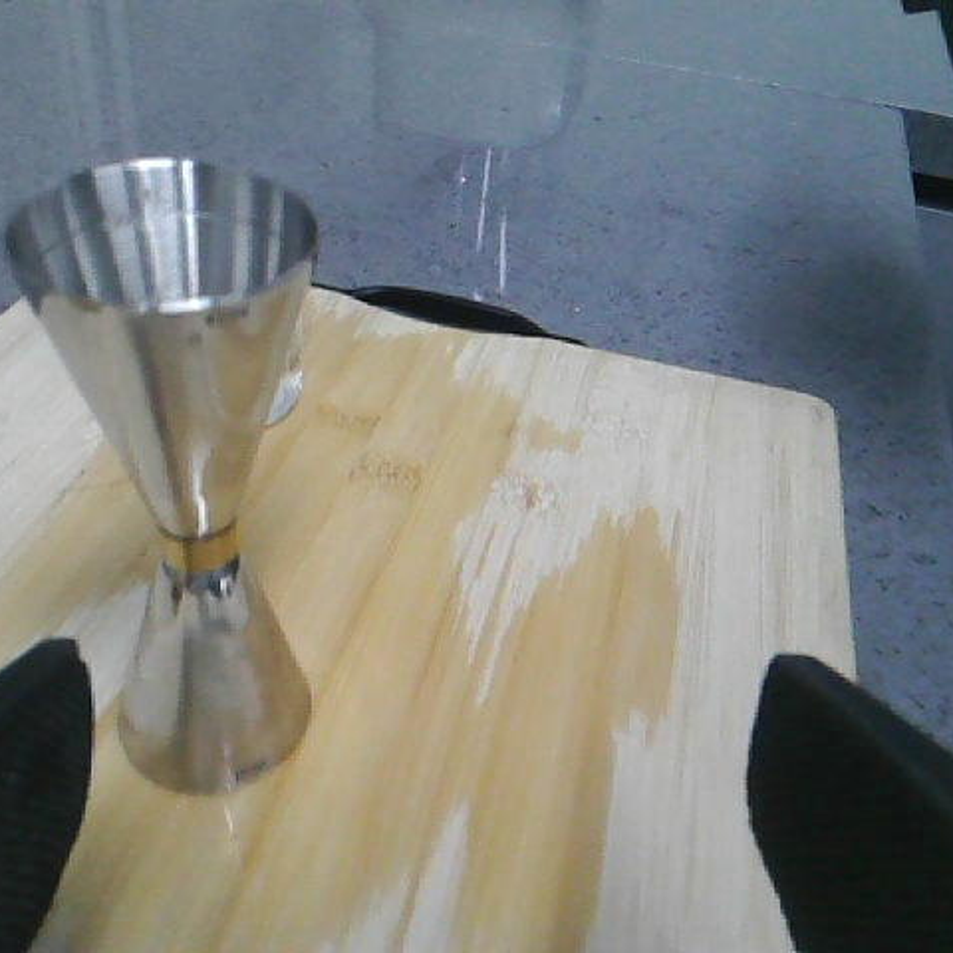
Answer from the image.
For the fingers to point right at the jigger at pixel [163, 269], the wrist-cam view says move up.
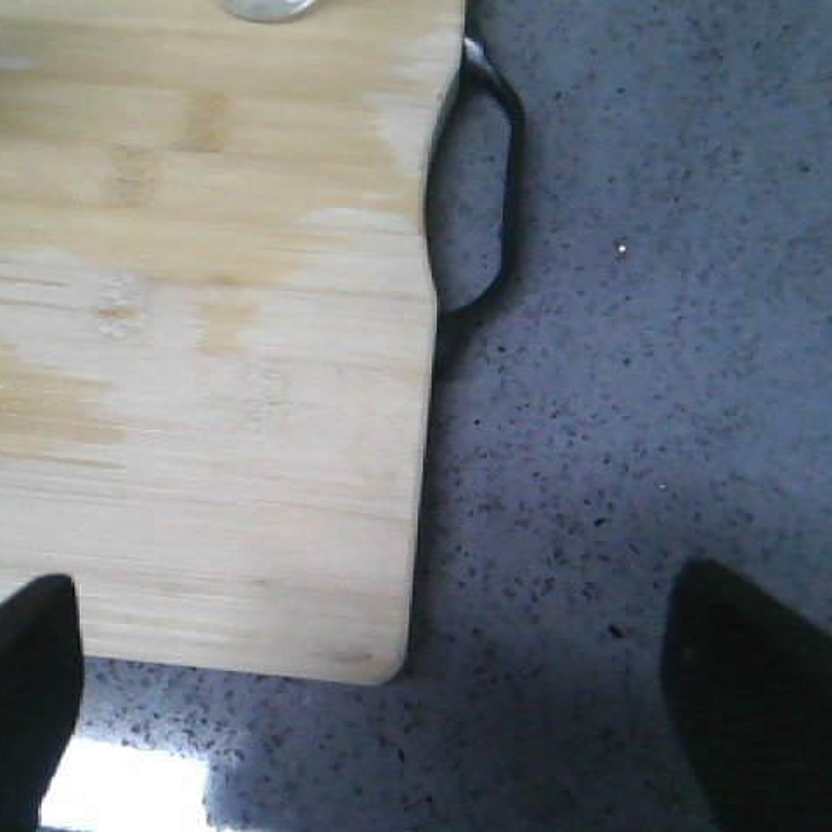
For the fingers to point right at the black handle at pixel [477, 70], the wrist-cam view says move up.
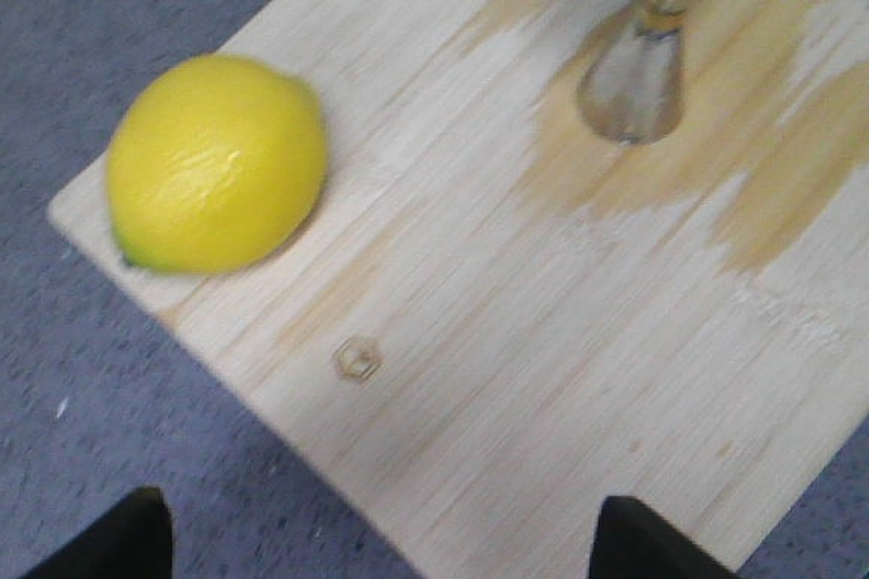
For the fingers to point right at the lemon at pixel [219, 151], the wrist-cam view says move up.
